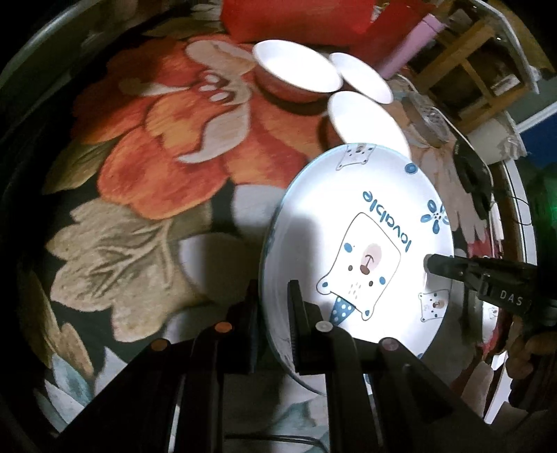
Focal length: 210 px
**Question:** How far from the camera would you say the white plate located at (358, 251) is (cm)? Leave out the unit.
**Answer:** 15.2

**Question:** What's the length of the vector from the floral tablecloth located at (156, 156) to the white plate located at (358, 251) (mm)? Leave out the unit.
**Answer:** 189

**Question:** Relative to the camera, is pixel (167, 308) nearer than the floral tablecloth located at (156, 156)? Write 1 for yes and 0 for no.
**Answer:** 1

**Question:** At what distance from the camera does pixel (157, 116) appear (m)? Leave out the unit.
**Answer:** 0.169

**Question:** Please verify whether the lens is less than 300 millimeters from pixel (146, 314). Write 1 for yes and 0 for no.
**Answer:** 1

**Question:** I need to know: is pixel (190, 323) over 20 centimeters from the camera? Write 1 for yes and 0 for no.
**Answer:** 0

